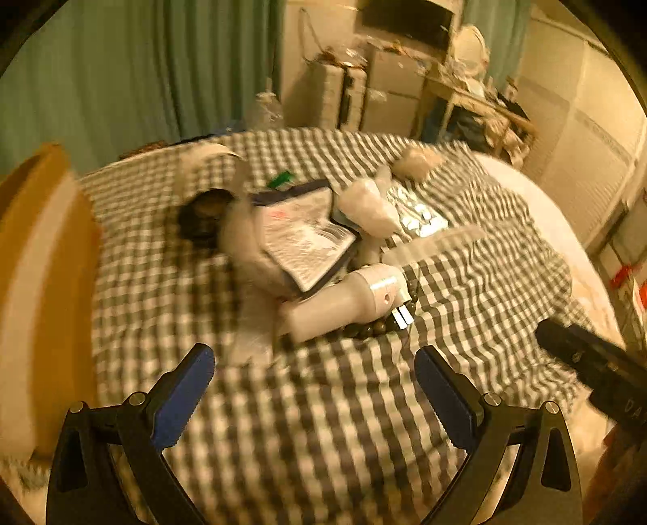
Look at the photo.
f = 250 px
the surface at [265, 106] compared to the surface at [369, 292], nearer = the surface at [369, 292]
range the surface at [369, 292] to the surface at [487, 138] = 158.1 cm
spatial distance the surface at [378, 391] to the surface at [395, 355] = 3.1 cm
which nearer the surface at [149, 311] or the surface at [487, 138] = the surface at [149, 311]
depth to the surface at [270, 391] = 15.5 cm
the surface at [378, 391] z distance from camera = 15.9 cm
